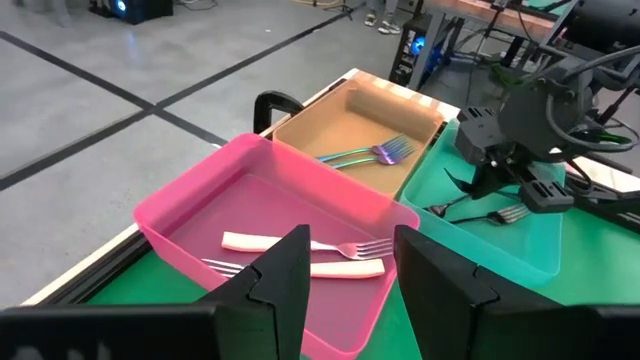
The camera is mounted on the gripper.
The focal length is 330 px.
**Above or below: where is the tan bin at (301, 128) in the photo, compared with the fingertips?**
The tan bin at (301, 128) appears above the fingertips in the photo.

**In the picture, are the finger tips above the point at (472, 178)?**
No.

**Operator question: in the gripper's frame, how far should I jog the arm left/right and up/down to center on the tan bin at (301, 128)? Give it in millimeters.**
You'd move 47 millimeters left and 41 millimeters down.

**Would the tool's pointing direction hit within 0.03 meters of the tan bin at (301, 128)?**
no

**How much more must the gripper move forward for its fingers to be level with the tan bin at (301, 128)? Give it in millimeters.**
Around 427 millimeters forward.

